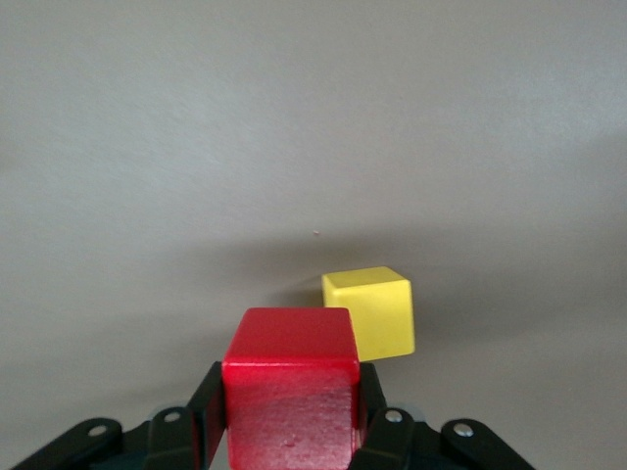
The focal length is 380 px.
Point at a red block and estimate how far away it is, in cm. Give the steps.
Position in the image: (290, 364)
Endpoints: (224, 389), (358, 389)
Size in the image = 358 - 224 = 134 px
Real size ≈ 4.9 cm
Depth = focal length · real size / size in the image = 380 · 4.9 / 134 = 13.9 cm
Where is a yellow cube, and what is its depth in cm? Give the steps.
Position in the image: (375, 294)
Endpoints: (364, 268), (375, 359)
Size in the image = √((375 - 364)² + (359 - 268)²) = 92 px
Real size ≈ 6.2 cm
Depth = focal length · real size / size in the image = 380 · 6.2 / 92 = 25.6 cm
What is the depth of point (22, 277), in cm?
25.1
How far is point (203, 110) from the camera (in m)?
0.25
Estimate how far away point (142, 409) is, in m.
0.27
